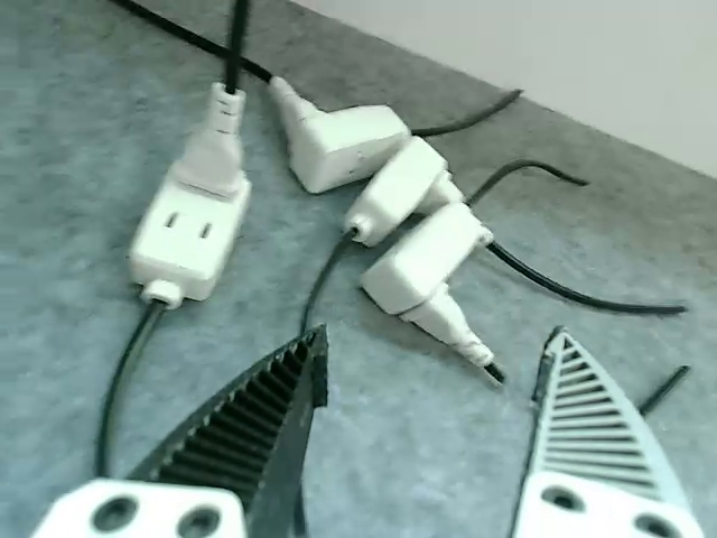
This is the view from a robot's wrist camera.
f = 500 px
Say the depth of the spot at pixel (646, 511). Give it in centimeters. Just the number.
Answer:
6.7
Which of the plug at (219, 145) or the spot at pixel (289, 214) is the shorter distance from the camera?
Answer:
plug at (219, 145)
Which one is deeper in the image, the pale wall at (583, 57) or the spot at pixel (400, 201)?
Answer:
pale wall at (583, 57)
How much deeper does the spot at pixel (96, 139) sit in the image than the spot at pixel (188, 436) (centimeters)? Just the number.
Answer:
11.8
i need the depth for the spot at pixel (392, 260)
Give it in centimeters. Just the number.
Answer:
18.8
